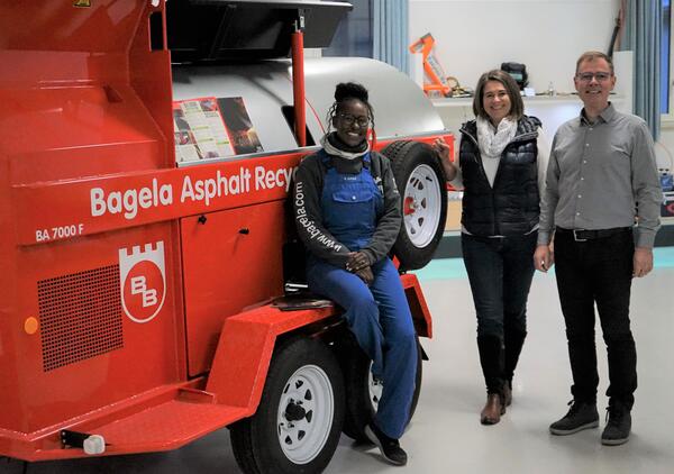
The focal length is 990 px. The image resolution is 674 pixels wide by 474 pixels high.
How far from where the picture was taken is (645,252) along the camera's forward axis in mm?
4105

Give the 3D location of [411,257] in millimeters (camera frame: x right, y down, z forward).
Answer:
(339, 94, 4492)

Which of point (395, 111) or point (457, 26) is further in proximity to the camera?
point (457, 26)

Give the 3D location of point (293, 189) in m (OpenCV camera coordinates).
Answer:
(-0.18, -0.20, 4.10)

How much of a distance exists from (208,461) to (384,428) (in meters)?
0.77

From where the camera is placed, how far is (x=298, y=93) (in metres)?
4.18

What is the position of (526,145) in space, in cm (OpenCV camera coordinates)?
(86, -42, 452)

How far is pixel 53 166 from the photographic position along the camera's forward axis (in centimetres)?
314

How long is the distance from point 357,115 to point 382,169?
280mm

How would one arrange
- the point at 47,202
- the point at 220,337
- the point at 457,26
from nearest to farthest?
the point at 47,202, the point at 220,337, the point at 457,26

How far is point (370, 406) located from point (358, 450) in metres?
0.21

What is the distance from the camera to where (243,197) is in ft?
12.7

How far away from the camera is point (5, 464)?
4156mm

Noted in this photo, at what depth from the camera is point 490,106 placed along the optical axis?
14.8 ft

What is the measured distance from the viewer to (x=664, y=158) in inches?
415

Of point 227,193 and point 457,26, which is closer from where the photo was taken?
point 227,193

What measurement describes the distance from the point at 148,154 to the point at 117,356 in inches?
28.2

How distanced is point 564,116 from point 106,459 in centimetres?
744

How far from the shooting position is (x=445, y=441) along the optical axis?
4.39 m

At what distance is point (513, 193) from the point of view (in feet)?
14.8

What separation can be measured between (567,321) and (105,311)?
2098 mm

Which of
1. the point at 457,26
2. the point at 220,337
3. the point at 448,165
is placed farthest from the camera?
the point at 457,26

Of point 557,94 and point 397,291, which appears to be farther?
point 557,94
